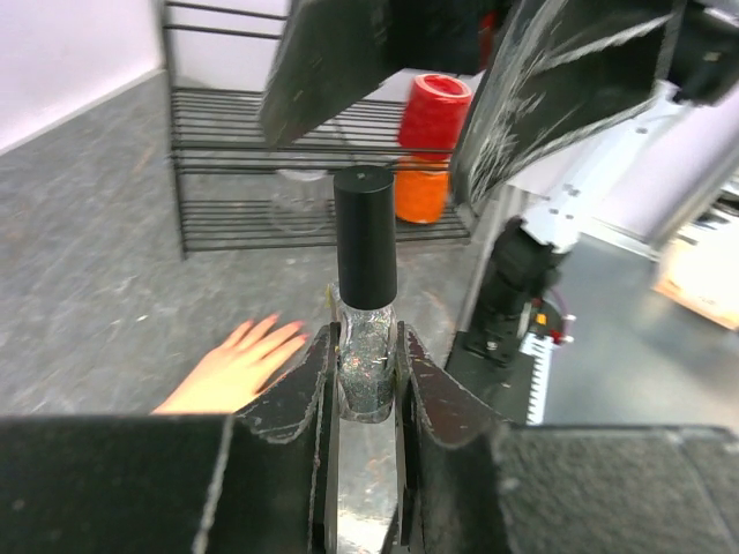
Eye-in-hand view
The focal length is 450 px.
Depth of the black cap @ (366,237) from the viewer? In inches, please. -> 4.2 in
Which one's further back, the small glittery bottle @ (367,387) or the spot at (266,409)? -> the small glittery bottle @ (367,387)
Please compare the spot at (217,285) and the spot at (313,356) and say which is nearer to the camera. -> the spot at (313,356)
